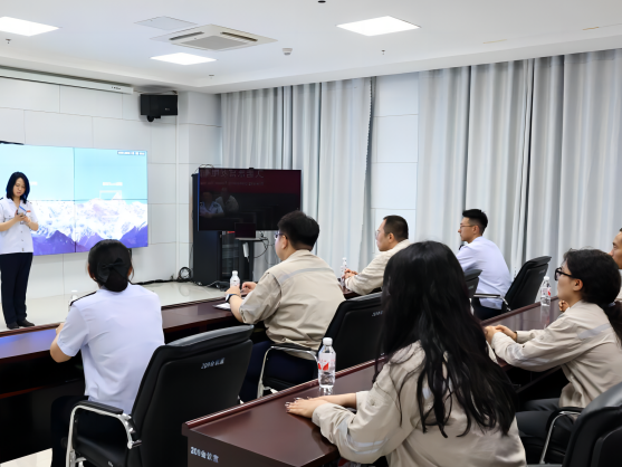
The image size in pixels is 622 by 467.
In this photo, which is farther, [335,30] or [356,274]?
[335,30]

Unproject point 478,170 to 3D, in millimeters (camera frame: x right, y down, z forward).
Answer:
(1802, -678, 7251)

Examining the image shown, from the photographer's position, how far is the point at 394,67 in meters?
7.38

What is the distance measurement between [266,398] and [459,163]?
5.63 metres

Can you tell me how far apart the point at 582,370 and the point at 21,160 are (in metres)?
6.52

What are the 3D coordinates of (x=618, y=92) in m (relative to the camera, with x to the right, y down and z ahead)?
(2.85, -1.31, 6.37)

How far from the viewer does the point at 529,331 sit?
10.6 feet

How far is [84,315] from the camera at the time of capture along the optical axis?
2.47 meters

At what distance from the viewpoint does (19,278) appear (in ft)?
20.5

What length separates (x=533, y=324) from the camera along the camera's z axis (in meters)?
3.69

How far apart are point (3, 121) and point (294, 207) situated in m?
3.63

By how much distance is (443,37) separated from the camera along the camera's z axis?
247 inches

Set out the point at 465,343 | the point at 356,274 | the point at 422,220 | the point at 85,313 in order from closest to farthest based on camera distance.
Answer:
the point at 465,343 < the point at 85,313 < the point at 356,274 < the point at 422,220

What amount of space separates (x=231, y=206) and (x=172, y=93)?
190cm

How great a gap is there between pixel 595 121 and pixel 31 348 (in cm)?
569

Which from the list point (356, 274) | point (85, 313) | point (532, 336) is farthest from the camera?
point (356, 274)

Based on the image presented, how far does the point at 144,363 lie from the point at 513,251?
524cm

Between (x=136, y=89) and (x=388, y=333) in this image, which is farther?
(x=136, y=89)

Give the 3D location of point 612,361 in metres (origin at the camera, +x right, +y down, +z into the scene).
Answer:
(1.14, 0.48, 2.54)

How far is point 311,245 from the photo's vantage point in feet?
11.8

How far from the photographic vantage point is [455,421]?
162 centimetres

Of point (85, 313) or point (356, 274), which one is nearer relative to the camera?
point (85, 313)

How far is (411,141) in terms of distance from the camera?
7815mm
